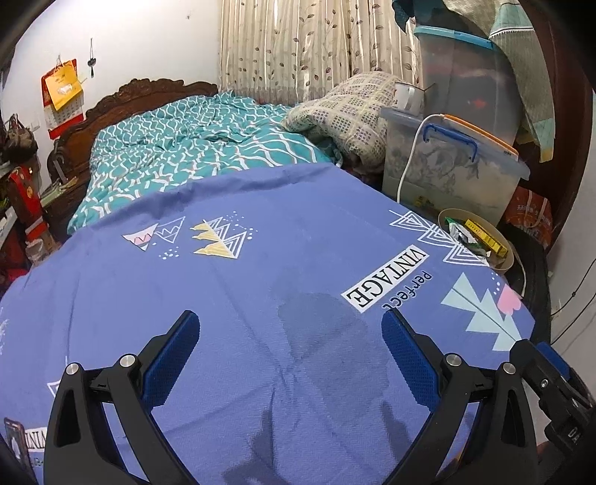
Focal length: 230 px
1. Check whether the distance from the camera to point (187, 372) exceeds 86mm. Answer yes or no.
yes
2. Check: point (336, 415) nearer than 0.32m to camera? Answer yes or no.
yes
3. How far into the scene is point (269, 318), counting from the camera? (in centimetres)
Point (269, 318) sits about 24.9cm away.
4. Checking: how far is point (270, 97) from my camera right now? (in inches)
It's about 62.1in away.
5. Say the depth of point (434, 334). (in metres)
0.218m.
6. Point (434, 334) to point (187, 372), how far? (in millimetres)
Straight line: 277mm.
